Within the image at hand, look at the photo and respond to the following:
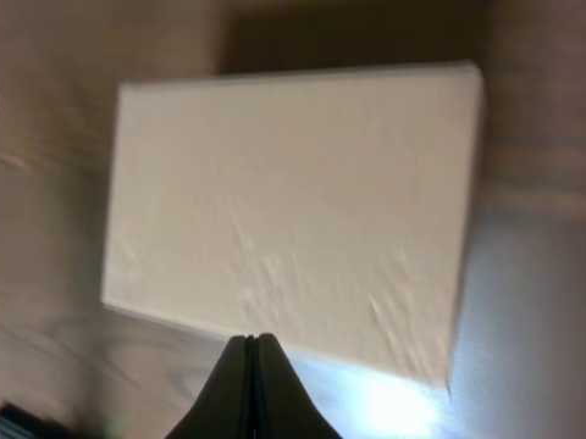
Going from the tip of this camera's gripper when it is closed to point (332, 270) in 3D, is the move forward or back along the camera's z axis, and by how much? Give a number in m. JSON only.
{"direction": "forward", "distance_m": 0.112}

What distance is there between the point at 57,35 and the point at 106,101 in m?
0.088

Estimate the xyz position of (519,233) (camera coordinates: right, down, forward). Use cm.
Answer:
(14.5, 0.9, 26.9)

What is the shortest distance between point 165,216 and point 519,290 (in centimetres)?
23.7

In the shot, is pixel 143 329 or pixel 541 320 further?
pixel 143 329

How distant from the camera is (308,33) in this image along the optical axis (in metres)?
0.286

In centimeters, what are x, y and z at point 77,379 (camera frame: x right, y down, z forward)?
(-28.2, 21.0, 49.0)

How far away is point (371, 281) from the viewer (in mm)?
200

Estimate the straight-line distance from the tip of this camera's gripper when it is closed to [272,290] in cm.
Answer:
12.7

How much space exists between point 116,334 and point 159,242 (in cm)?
25.9

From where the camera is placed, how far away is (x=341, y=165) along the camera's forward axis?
0.636 feet

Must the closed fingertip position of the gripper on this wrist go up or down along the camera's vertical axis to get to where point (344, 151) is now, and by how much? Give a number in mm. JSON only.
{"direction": "up", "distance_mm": 67}

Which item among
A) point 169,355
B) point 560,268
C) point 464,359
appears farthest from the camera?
point 169,355

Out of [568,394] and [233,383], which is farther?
[568,394]

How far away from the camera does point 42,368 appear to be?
0.516 m

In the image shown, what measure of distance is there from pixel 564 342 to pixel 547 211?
89 millimetres

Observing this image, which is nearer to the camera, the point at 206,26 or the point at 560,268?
the point at 560,268

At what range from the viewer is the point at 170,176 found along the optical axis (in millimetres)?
231

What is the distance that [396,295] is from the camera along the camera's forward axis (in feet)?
0.647

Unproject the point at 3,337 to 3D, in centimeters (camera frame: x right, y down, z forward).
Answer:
(-42.3, 17.2, 53.6)

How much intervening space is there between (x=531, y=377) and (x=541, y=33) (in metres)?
0.222

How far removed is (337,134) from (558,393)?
24.2 cm

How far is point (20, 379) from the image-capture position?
545 millimetres

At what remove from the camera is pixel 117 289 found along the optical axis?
0.258 m

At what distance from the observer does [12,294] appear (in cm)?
50.1

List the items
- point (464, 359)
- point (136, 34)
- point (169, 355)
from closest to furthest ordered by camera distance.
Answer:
point (464, 359), point (136, 34), point (169, 355)

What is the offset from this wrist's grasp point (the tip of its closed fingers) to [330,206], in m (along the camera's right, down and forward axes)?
(0.027, -0.041, 0.106)
